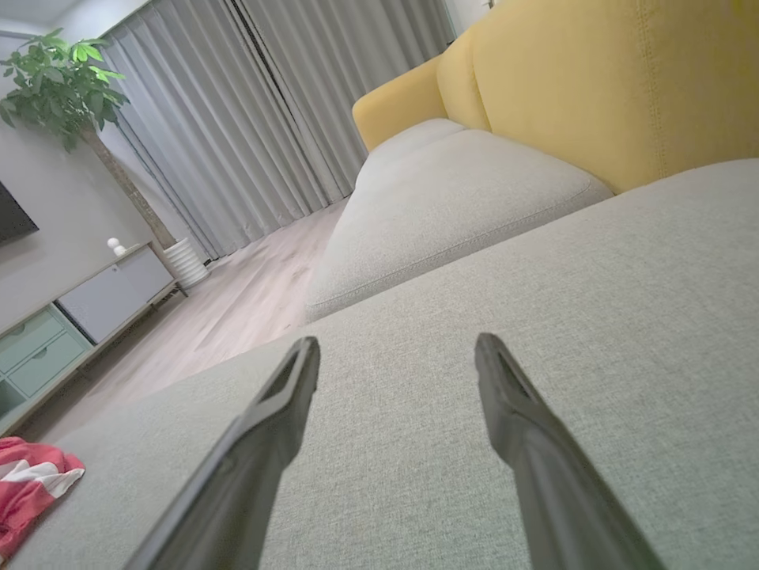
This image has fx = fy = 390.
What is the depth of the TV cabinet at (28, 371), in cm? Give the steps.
Real span ≈ 36.1 cm
Endpoints: (1, 332), (47, 397)
Span in the image = √((47 - 1)² + (397 - 332)²) = 80 px
Distance from the camera = focal length · real span / span in the image = 390 · 36.1 / 80 = 176.0 cm
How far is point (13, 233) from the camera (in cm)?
219.0
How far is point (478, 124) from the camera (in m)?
1.594
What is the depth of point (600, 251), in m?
0.331
